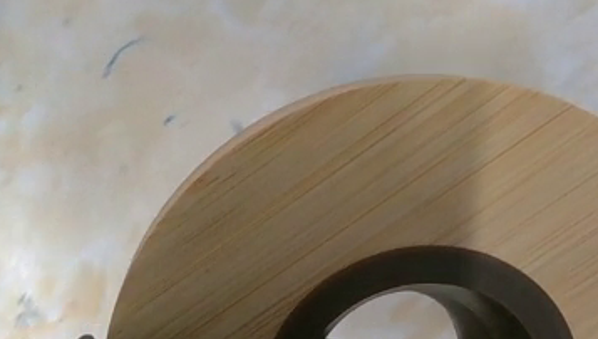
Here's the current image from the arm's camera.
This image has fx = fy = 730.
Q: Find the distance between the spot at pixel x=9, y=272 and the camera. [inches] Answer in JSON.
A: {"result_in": 10.1}
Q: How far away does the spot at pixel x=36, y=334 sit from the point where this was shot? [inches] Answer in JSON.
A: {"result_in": 10.0}
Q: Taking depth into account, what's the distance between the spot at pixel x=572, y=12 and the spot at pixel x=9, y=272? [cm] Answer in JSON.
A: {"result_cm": 20.6}
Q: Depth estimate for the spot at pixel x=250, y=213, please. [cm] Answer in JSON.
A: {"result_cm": 12.7}
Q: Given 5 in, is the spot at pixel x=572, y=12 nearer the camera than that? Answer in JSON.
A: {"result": false}
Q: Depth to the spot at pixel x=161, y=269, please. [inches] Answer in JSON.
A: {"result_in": 5.0}
